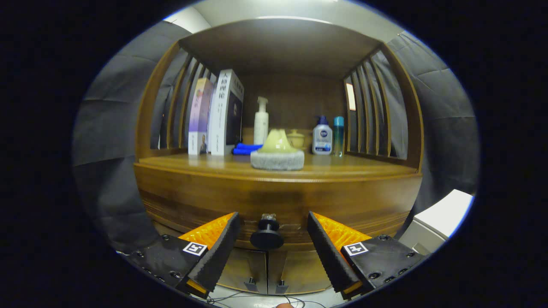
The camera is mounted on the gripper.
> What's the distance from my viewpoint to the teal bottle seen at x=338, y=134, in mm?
411 millimetres.
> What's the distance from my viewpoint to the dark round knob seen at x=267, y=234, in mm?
115 millimetres.
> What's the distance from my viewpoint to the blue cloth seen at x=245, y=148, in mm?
341 millimetres.
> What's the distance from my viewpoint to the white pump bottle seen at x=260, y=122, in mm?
393 millimetres.
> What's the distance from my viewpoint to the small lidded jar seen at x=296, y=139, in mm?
403 millimetres.
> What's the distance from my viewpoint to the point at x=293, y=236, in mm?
152 millimetres.
